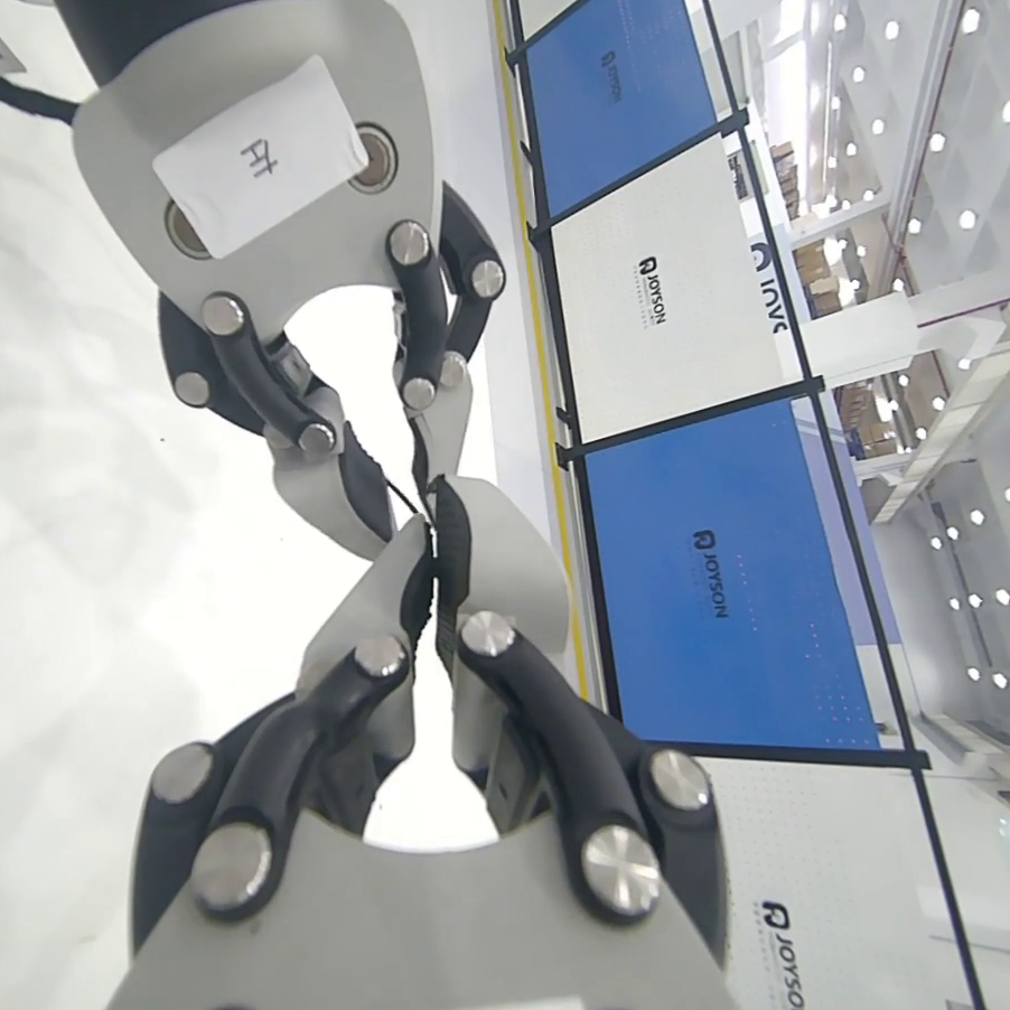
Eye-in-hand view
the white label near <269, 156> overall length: 38mm
